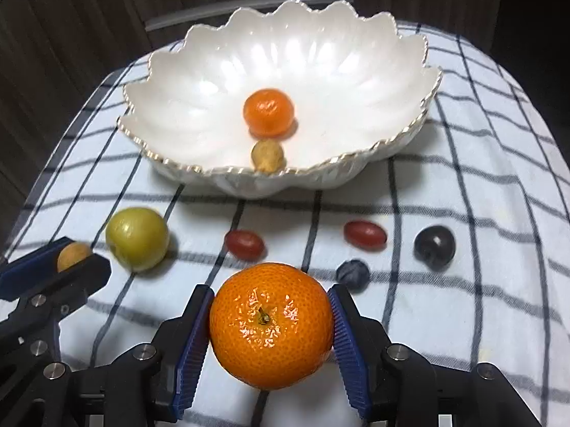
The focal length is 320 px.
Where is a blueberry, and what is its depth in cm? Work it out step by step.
Location: (353, 274)
Opposite edges: (339, 265), (368, 284)
Span in the image = √((368 − 339)² + (284 − 265)²) = 35 px
Actual span ≈ 2.1 cm
Distance = focal length × actual span / span in the image = 320 × 2.1 / 35 = 19.2 cm
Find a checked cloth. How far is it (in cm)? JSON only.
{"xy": [496, 315], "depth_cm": 15.4}
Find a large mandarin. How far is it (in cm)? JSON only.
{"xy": [271, 326], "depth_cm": 9.0}
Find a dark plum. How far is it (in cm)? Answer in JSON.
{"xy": [435, 246], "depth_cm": 17.7}
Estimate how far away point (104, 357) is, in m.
0.185
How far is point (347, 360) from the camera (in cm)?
8.1
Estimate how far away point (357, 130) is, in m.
0.261
